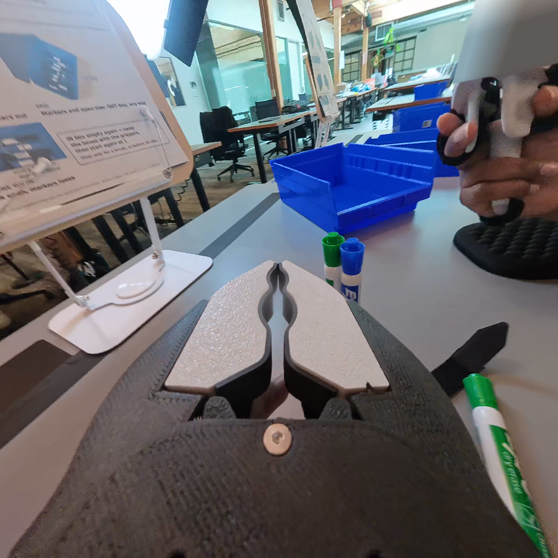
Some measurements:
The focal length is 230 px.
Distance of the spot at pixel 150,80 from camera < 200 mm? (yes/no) No.
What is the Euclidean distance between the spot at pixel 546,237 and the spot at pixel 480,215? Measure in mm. About 132 mm.
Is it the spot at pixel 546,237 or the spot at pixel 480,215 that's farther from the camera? The spot at pixel 546,237.
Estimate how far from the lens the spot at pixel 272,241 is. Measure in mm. About 460 mm.
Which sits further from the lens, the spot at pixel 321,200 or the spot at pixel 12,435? The spot at pixel 321,200.
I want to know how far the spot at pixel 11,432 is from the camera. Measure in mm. About 230 mm.
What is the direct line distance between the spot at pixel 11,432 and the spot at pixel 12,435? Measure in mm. About 6 mm.
